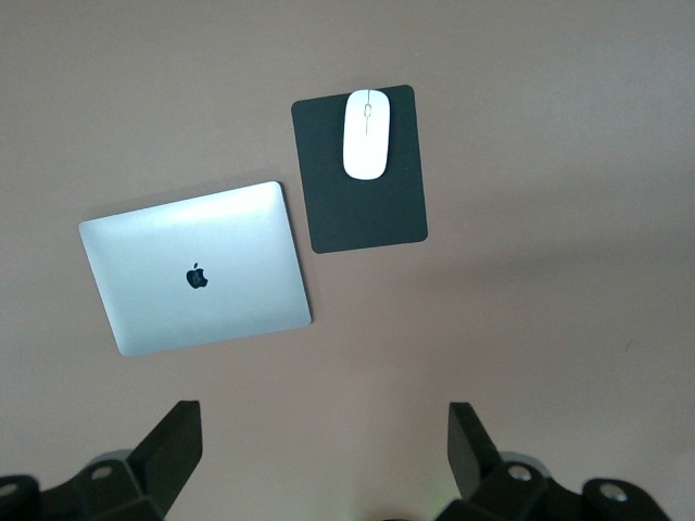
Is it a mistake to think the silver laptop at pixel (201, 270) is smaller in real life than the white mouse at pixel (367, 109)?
yes
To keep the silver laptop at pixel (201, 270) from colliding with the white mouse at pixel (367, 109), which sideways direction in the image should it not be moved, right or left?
right
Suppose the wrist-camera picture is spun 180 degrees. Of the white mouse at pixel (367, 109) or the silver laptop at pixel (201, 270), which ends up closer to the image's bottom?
the white mouse
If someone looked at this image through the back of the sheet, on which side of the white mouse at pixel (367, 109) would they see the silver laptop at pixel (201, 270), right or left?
right
